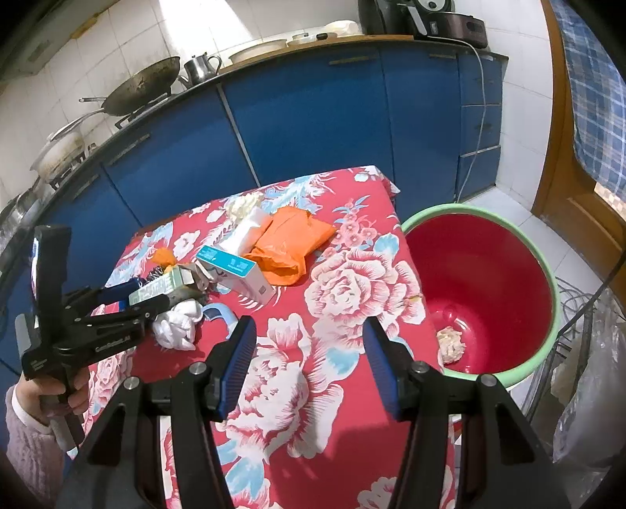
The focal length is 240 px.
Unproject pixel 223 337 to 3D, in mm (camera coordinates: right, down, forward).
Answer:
(-90, 80, 227)

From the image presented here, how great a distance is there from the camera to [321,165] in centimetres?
69.6

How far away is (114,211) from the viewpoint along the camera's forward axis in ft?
1.73

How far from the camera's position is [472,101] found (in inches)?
26.56

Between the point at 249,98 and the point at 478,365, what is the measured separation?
0.79 meters

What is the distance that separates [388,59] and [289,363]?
0.81m

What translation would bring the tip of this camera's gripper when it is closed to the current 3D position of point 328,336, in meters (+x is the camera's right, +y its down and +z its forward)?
(0.014, 0.030, 0.073)

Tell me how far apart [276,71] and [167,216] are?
20.05 inches

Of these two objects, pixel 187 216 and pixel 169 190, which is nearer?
pixel 187 216

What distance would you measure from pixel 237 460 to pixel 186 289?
177 millimetres

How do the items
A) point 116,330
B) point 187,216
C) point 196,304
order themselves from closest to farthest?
point 116,330 → point 196,304 → point 187,216

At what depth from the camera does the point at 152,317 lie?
0.19m

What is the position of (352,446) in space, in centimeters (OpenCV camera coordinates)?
(3.0, 13.5, 13.5)

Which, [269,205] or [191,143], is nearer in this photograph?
[269,205]

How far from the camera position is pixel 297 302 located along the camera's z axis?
23.6 centimetres

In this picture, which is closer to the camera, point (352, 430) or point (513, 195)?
point (352, 430)

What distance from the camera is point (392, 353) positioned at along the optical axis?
0.09 meters

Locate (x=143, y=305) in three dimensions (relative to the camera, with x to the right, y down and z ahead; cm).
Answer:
(-16.1, 4.4, 18.7)

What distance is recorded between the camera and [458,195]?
0.99 metres

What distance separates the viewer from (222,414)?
63 mm

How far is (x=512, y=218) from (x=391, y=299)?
46.84 inches

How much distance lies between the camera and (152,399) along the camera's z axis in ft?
0.20

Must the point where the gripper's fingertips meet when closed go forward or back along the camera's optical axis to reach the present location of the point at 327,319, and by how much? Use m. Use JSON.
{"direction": "forward", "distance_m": 0.085}

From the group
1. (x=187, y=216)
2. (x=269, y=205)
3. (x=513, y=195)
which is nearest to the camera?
(x=269, y=205)

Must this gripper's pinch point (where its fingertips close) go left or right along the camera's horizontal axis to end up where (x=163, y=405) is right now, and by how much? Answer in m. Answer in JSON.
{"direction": "left", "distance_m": 0.052}

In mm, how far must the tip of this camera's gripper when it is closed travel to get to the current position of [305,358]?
81

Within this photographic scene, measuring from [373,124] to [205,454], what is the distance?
0.81 metres
